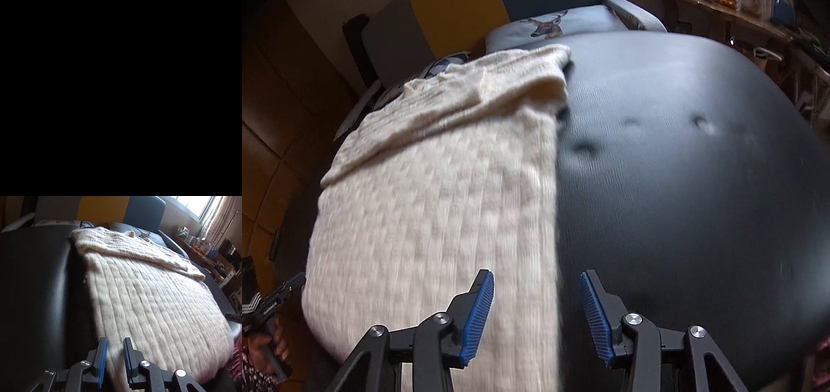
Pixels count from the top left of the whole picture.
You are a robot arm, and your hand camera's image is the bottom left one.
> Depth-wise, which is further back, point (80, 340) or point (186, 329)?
Point (186, 329)
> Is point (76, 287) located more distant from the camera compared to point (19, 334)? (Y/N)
Y
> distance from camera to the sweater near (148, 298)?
191mm
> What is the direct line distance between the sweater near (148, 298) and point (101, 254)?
130mm
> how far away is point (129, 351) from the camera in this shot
94mm
